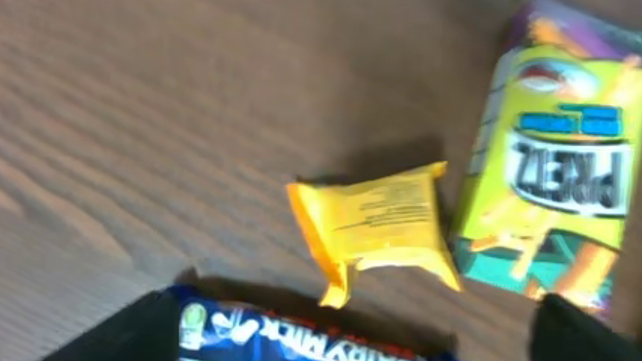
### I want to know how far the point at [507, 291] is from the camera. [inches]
10.1 inches

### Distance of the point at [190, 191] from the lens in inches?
10.2 inches

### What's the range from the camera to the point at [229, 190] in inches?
10.2 inches

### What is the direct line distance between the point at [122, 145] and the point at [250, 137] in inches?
2.6 inches

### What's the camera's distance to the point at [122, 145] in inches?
10.2 inches

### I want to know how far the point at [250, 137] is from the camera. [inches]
10.3 inches

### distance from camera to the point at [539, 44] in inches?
9.2 inches

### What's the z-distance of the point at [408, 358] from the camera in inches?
9.1 inches

